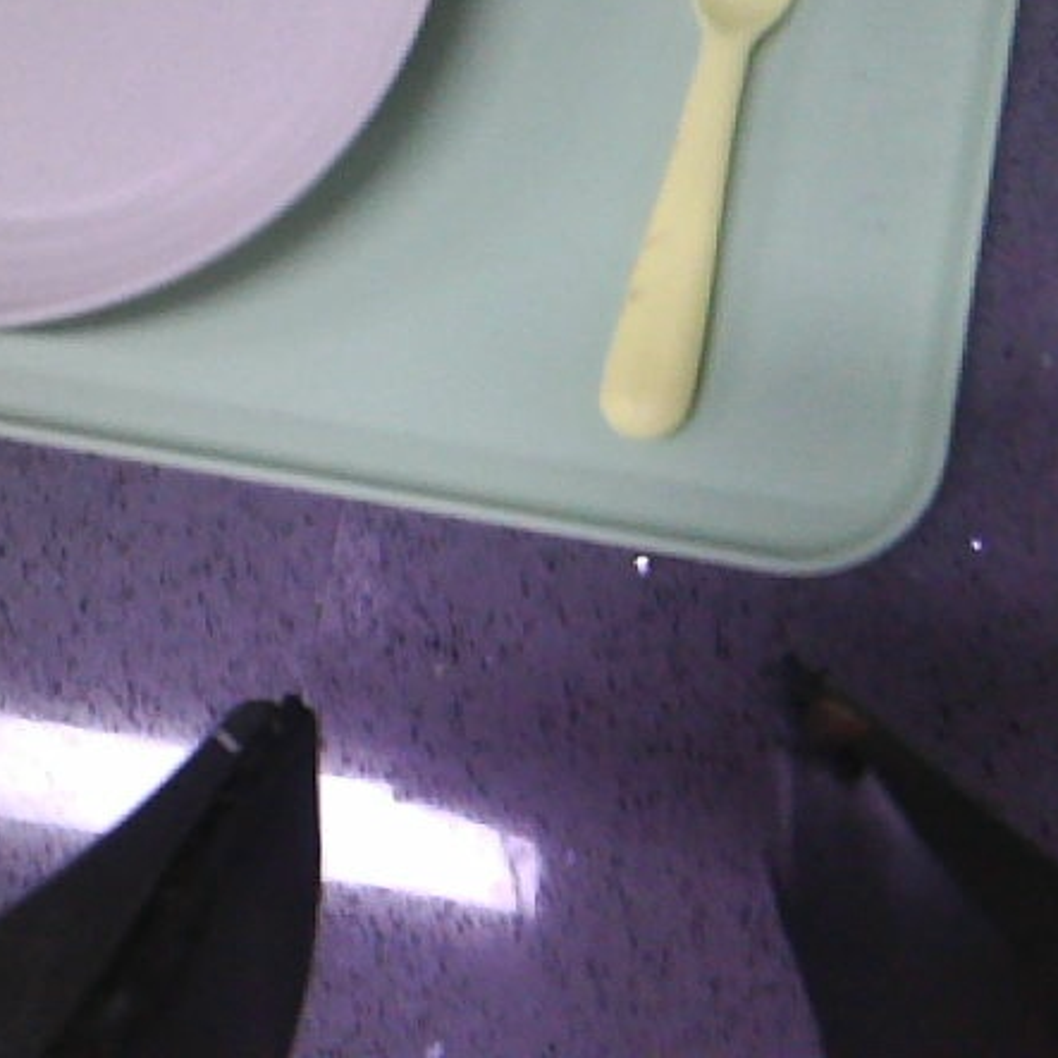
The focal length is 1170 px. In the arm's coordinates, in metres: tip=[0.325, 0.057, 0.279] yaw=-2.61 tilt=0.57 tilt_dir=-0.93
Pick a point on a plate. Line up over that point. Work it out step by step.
Plate: pixel (89, 96)
Where the gripper would land: (593, 737)
Error right in the picture ≈ -0.124 m
Error up in the picture ≈ 0.164 m
Picture right, in the arm's axes = (cos(yaw), sin(yaw)) = (cos(-2.61), sin(-2.61)) = (-0.862, -0.507)
Picture up, in the arm's axes = (-sin(yaw), cos(yaw)) = (0.507, -0.862)
Move = error right × picture right + error up × picture up = -0.124 × (-0.862, -0.507) + 0.164 × (0.507, -0.862) = (0.190, -0.078) m
Target = tip + move = (0.325, 0.057) + (0.190, -0.078) = (0.515, -0.021) m
Length of the move = √(0.190² + (-0.078)²) = 0.205 m
Lined up before the move (within 0.02 m)? 0.205 ≥ 0.02, so no
